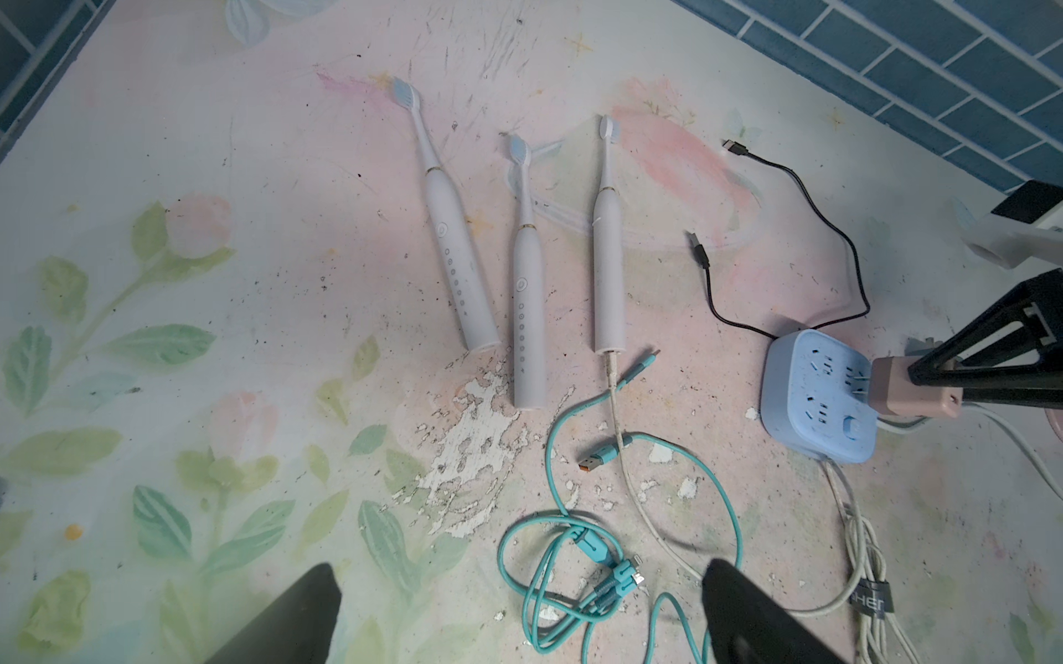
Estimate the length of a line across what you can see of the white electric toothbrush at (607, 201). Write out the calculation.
Actual size ≈ 20.5 cm
Opposite edges: (606, 115), (610, 351)
Apparent size = √((610 - 606)² + (351 - 115)²) = 236 px
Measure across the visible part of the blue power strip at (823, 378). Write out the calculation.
Actual size ≈ 10.0 cm
Opposite edges: (812, 456), (830, 337)
Apparent size = √((830 - 812)² + (456 - 337)²) = 120 px
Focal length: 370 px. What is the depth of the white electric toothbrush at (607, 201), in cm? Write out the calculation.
Depth = focal length · actual size / apparent size = 370 · 20.5 / 236 = 32.1 cm
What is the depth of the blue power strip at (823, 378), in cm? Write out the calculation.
Depth = focal length · actual size / apparent size = 370 · 10.0 / 120 = 30.8 cm
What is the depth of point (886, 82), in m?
0.447
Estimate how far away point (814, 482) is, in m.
0.335
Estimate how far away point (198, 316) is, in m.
0.242
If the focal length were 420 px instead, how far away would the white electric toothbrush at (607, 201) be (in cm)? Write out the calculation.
Depth = focal length · actual size / apparent size = 420 · 20.5 / 236 = 36.5 cm
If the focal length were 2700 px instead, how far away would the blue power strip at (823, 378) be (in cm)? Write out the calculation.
Depth = focal length · actual size / apparent size = 2700 · 10.0 / 120 = 225.0 cm
